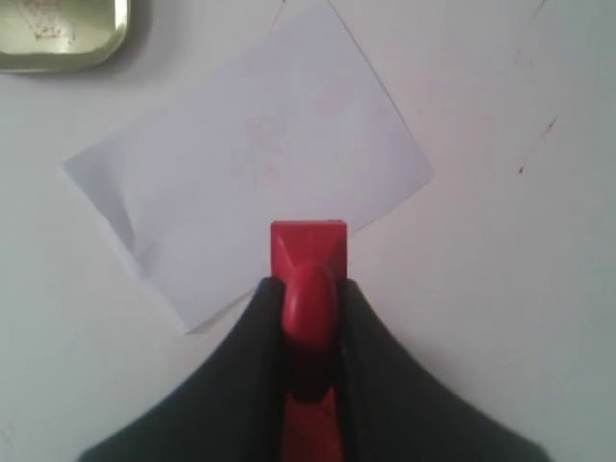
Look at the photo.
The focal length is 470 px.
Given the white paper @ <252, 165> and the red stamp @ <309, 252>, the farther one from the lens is the white paper.
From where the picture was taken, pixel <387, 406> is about 0.069m away.
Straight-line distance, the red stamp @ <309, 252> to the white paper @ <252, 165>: 0.136m.
